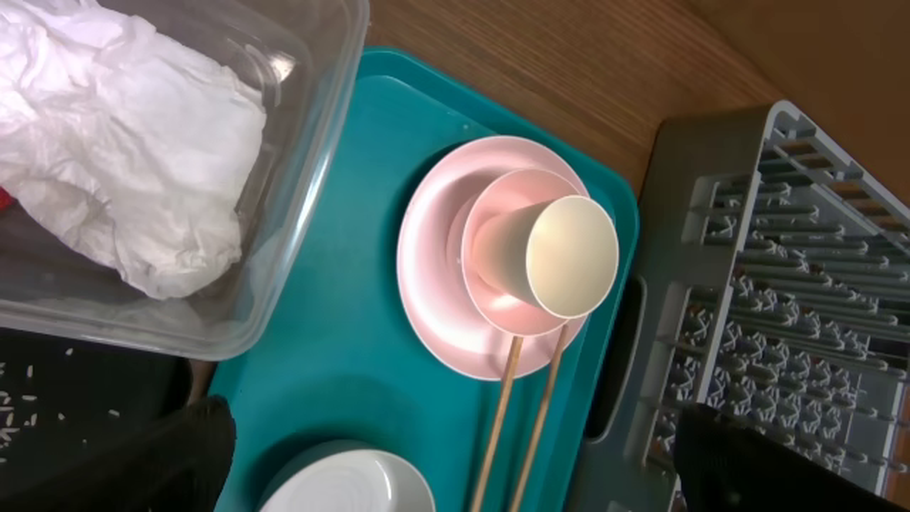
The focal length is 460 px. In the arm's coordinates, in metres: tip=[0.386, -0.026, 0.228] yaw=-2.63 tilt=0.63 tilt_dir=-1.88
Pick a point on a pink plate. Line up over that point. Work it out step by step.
Pink plate: pixel (457, 333)
Going straight down, the gripper lands at: (285, 294)
Gap right in the image ≈ 0.122 m
Gap up in the image ≈ -0.034 m
Image right, in the arm's axes = (cos(yaw), sin(yaw)) = (cos(-2.63), sin(-2.63)) = (-0.872, -0.490)
Image up, in the arm's axes = (-sin(yaw), cos(yaw)) = (0.490, -0.872)
Move = gap right × image right + gap up × image up = 0.122 × (-0.872, -0.490) + (-0.034) × (0.490, -0.872) = (-0.123, -0.030) m
New position = tip + move = (0.386, -0.026) + (-0.123, -0.030) = (0.263, -0.056) m
Distance to move = √((-0.123)² + (-0.030)²) = 0.127 m
Already lined up (within 0.02 m)? 0.127 ≥ 0.02, so no
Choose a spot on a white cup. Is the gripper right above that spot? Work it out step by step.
White cup: pixel (545, 256)
Going straight down, the gripper lands at: (285, 294)
Gap right in the image ≈ 0.136 m
Gap up in the image ≈ 0.028 m
Image right, in the arm's axes = (cos(yaw), sin(yaw)) = (cos(-2.63), sin(-2.63)) = (-0.872, -0.490)
Image up, in the arm's axes = (-sin(yaw), cos(yaw)) = (0.490, -0.872)
Move = gap right × image right + gap up × image up = 0.136 × (-0.872, -0.490) + 0.028 × (0.490, -0.872) = (-0.105, -0.091) m
New position = tip + move = (0.386, -0.026) + (-0.105, -0.091) = (0.281, -0.117) m
Distance to move = √((-0.105)² + (-0.091)²) = 0.139 m
Lined up (within 0.02 m)? 0.139 ≥ 0.02, so no
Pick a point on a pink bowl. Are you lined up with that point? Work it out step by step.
Pink bowl: pixel (529, 187)
Going straight down, the gripper lands at: (285, 294)
Gap right in the image ≈ 0.162 m
Gap up in the image ≈ 0.076 m
Image right, in the arm's axes = (cos(yaw), sin(yaw)) = (cos(-2.63), sin(-2.63)) = (-0.872, -0.490)
Image up, in the arm's axes = (-sin(yaw), cos(yaw)) = (0.490, -0.872)
Move = gap right × image right + gap up × image up = 0.162 × (-0.872, -0.490) + 0.076 × (0.490, -0.872) = (-0.104, -0.146) m
New position = tip + move = (0.386, -0.026) + (-0.104, -0.146) = (0.282, -0.172) m
Distance to move = √((-0.104)² + (-0.146)²) = 0.179 m
Lined up (within 0.02 m)? 0.179 ≥ 0.02, so no
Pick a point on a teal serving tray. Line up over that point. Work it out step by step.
Teal serving tray: pixel (339, 377)
Going straight down, the gripper lands at: (285, 294)
Gap right in the image ≈ 0.035 m
Gap up in the image ≈ -0.059 m
Image right, in the arm's axes = (cos(yaw), sin(yaw)) = (cos(-2.63), sin(-2.63)) = (-0.872, -0.490)
Image up, in the arm's axes = (-sin(yaw), cos(yaw)) = (0.490, -0.872)
Move = gap right × image right + gap up × image up = 0.035 × (-0.872, -0.490) + (-0.059) × (0.490, -0.872) = (-0.059, 0.034) m
New position = tip + move = (0.386, -0.026) + (-0.059, 0.034) = (0.327, 0.008) m
Distance to move = √((-0.059)² + 0.034²) = 0.068 m
Already lined up (within 0.02 m)? 0.068 ≥ 0.02, so no
